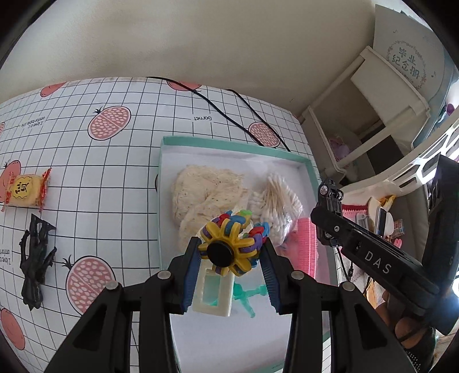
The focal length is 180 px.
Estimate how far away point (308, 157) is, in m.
0.333
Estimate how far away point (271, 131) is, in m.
0.313
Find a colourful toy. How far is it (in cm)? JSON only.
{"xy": [235, 254], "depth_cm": 9.8}
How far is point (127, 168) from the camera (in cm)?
18.5
